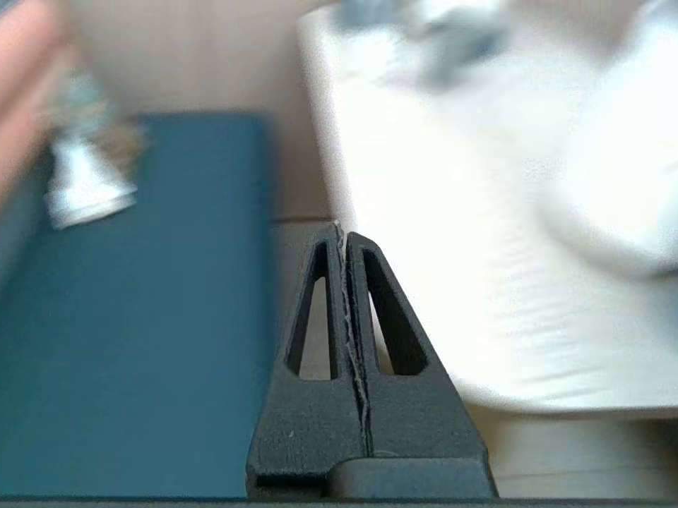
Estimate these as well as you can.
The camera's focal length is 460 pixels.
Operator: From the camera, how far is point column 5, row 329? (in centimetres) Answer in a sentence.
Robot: The range from the camera to point column 5, row 329 is 71.9cm.
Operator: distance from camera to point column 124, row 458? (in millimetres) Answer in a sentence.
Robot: From the viewpoint of this photo, point column 124, row 458 is 584mm away.
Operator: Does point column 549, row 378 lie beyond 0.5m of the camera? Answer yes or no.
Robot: No.
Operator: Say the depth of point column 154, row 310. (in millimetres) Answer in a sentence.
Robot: Point column 154, row 310 sits 774mm from the camera.
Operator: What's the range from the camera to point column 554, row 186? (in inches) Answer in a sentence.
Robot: The distance between the lens and point column 554, row 186 is 24.3in.
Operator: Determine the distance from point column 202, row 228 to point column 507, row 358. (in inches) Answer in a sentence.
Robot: distance from point column 202, row 228 to point column 507, row 358 is roughly 27.4in
